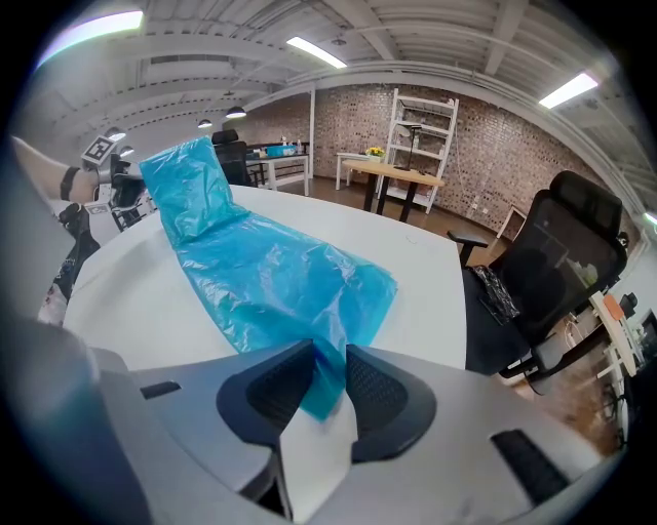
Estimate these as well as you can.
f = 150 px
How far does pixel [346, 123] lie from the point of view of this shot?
Around 9.1 ft.
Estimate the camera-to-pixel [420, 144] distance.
The camera is 7.6 ft from pixel [420, 144].
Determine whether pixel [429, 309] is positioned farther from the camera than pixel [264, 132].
Nope
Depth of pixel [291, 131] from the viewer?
Approximately 11.4 ft.
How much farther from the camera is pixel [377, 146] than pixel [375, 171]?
I'd say 5.7 ft.
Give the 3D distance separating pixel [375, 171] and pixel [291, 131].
Close to 13.7 ft.
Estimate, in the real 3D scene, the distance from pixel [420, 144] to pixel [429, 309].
The distance is about 12.0 ft.
